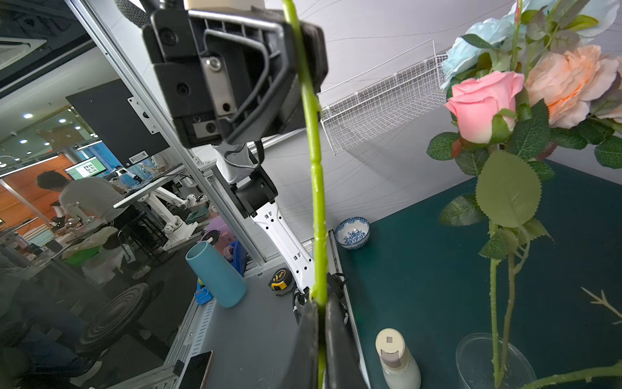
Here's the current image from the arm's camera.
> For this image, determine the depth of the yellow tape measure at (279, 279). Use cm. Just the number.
68.2
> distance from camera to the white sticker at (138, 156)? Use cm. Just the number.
73.0
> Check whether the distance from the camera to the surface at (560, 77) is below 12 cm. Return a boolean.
false
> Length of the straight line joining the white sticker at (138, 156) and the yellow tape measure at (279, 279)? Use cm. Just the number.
60.9
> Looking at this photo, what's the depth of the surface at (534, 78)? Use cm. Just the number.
20.5
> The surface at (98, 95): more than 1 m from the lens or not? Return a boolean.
false
